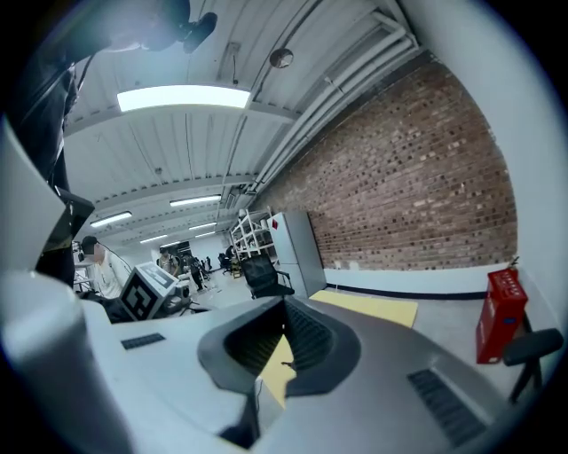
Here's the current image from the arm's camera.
foreground pick, the point at (275, 156) vs the point at (316, 116) = the point at (316, 116)
closer: the point at (244, 136) or the point at (165, 203) = the point at (244, 136)
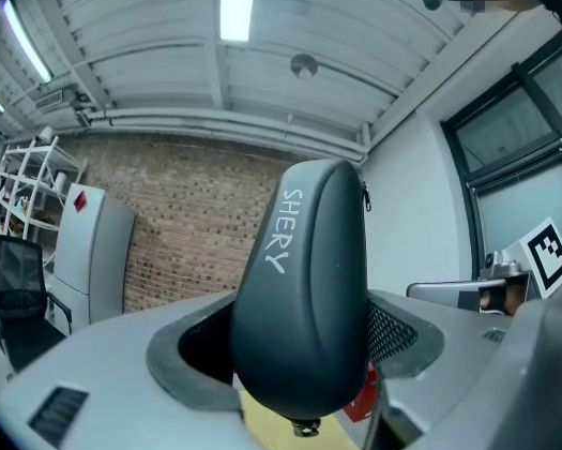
foreground pick, the point at (348, 114) vs the point at (413, 83) = the point at (413, 83)
closer: the point at (359, 168) or the point at (234, 240) = the point at (234, 240)
